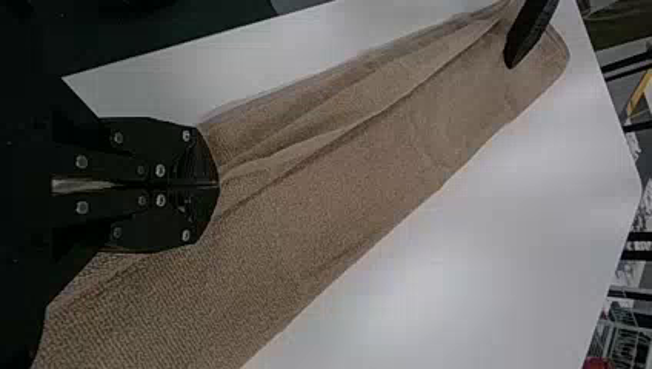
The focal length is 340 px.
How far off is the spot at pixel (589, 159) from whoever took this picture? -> 62.3 centimetres.
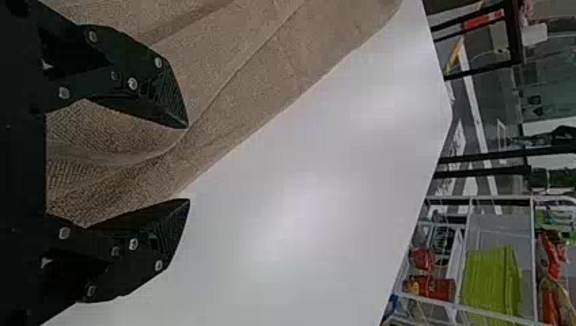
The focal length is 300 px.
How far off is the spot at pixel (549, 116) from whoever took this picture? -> 944.1 centimetres.
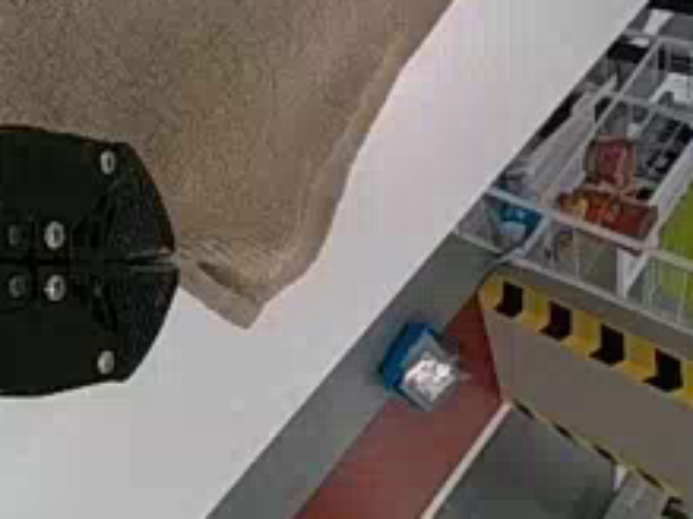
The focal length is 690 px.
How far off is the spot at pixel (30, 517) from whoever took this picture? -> 33.2 centimetres.
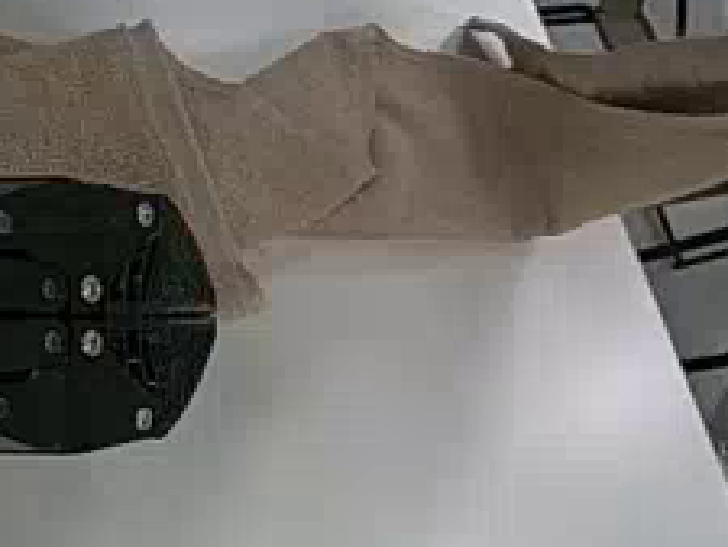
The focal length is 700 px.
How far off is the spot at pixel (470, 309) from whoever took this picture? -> 44.7 centimetres.
